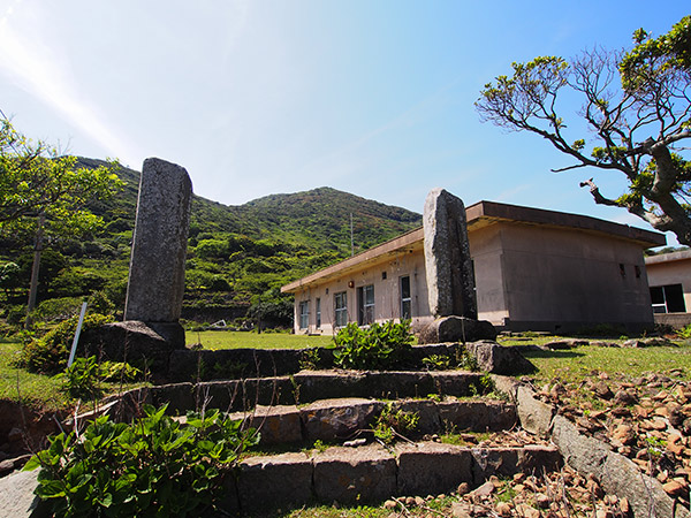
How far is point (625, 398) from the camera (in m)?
3.13
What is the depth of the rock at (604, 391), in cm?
329.8
